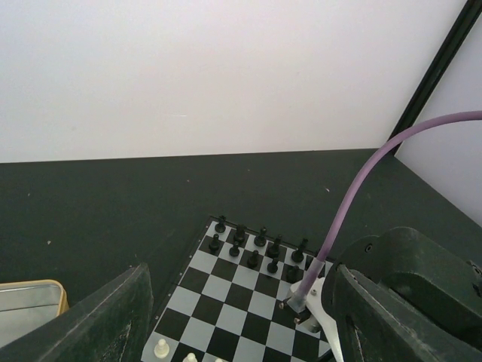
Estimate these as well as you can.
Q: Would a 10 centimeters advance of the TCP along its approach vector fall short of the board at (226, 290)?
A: yes
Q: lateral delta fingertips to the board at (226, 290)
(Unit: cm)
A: left: 2.5 centimeters
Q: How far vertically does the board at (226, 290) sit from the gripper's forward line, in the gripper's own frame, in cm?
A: down: 22.4 centimeters
